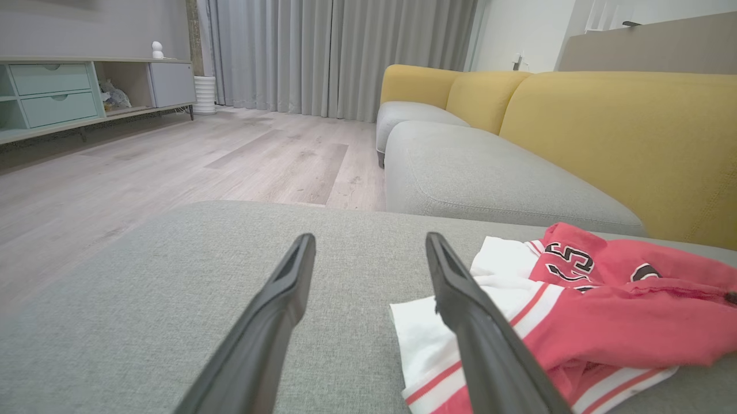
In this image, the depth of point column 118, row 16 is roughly 6 ft.
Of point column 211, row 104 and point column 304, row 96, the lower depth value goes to point column 211, row 104.
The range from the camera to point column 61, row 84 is 4 ft.
